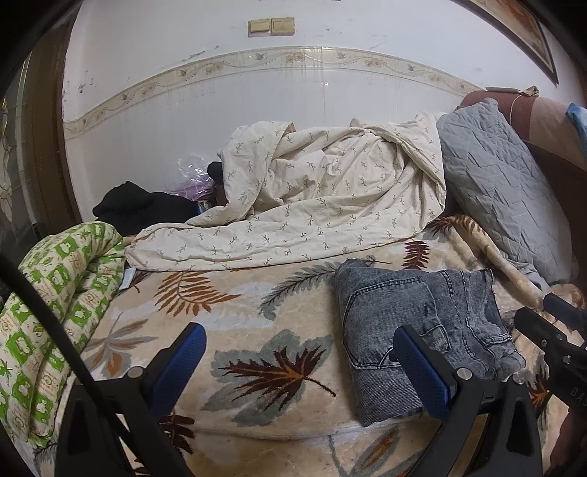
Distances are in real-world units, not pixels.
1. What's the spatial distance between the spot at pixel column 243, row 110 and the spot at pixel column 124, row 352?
80 cm.
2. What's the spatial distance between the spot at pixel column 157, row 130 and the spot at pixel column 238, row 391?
94 cm.
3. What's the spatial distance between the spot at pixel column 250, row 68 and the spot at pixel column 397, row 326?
88 cm.
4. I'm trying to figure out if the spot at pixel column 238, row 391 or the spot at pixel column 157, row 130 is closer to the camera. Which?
The spot at pixel column 238, row 391.
